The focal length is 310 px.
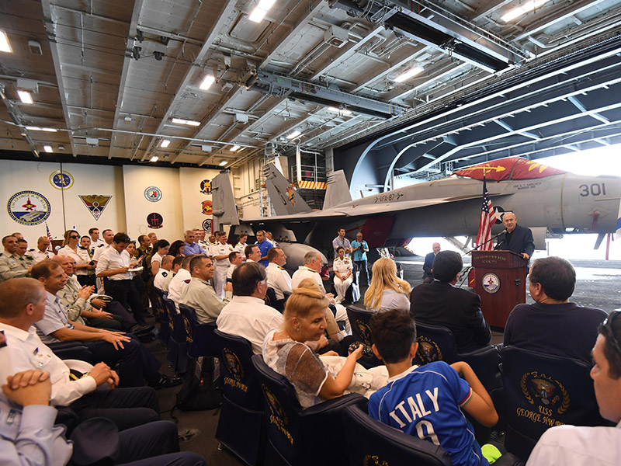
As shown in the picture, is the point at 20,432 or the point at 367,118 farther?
the point at 367,118

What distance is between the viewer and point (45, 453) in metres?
1.08

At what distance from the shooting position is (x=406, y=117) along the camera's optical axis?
11.8m

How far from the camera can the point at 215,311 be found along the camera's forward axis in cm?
289

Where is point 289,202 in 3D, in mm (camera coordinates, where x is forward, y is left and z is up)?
(11938, 810, 1163)

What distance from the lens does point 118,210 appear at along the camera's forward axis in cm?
1853

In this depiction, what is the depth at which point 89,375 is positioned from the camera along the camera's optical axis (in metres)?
1.72

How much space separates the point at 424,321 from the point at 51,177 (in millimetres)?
20695

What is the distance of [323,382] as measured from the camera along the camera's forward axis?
1394mm

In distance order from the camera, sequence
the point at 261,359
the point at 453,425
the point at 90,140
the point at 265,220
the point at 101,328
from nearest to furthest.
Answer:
1. the point at 453,425
2. the point at 261,359
3. the point at 101,328
4. the point at 265,220
5. the point at 90,140

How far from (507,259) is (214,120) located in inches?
476

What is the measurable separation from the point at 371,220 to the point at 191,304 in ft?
21.1

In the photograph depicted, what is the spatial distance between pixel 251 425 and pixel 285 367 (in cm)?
88

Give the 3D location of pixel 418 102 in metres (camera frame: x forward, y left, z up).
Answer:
(11.21, -3.86, 4.63)

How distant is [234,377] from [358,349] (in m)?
0.96

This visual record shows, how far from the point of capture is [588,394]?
142cm

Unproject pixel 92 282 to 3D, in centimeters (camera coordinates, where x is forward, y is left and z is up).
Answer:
(568, 393, -89)

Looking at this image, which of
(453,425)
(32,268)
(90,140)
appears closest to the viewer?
(453,425)

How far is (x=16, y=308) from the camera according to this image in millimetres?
1632

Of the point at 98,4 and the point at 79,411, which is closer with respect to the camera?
the point at 79,411

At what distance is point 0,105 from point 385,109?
13096mm

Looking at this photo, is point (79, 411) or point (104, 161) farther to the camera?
point (104, 161)

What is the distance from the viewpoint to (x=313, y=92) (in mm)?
9594
